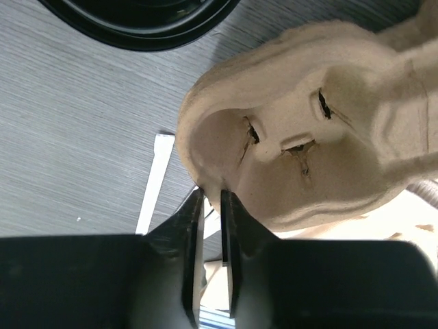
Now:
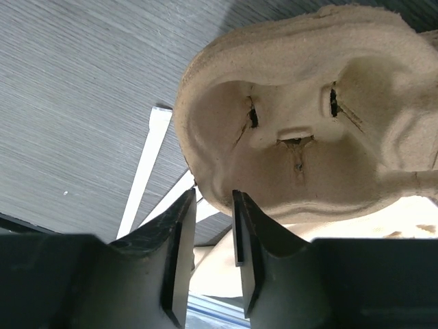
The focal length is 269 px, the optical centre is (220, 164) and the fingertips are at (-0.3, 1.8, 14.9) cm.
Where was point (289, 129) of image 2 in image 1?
[290, 138]
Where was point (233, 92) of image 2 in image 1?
[228, 116]
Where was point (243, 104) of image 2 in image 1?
[241, 124]
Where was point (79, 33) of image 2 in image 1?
[86, 74]
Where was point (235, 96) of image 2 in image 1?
[231, 119]
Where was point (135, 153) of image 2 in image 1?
[142, 177]
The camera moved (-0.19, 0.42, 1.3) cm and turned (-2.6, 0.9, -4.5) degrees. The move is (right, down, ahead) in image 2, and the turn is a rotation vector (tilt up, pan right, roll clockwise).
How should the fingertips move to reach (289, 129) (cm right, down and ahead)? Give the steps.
Same point in image 1: (290, 138)
Lens distortion: small
Without the rotation = (290, 138) rotated by (2.6, -0.9, 4.5) degrees = (288, 131)
Disparity in y = 131 - 129 = 2 px, too small to triangulate
Depth: about 15.4 cm
Right of the camera = (x - centre x) * depth / focal length = (289 - 220) * 15.4 / 269 = 4.0 cm
Down from the camera = (y - centre y) * depth / focal length = (129 - 164) * 15.4 / 269 = -2.0 cm
Offset = (right, down, depth) - fingertips = (4.0, -2.0, 15.4) - (-0.3, 1.8, 14.9) = (4.3, -3.8, 0.5) cm
Between the fingers? no
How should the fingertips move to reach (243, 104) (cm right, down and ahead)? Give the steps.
Same point in image 1: (241, 124)
Lens distortion: small
Without the rotation = (241, 124) rotated by (2.6, -0.9, 4.5) degrees = (240, 113)
Disparity in y = 113 - 104 = 9 px, too small to triangulate
Depth: about 14.3 cm
Right of the camera = (x - centre x) * depth / focal length = (243 - 220) * 14.3 / 269 = 1.2 cm
Down from the camera = (y - centre y) * depth / focal length = (104 - 164) * 14.3 / 269 = -3.2 cm
Offset = (right, down, depth) - fingertips = (1.2, -3.2, 14.3) - (-0.3, 1.8, 14.9) = (1.5, -5.0, -0.6) cm
Between the fingers? no
